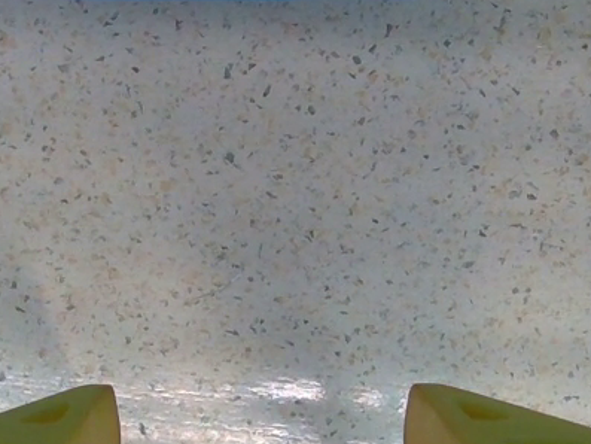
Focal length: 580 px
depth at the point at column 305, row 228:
22.3cm
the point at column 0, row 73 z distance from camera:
21.2cm
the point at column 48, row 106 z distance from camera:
21.5cm
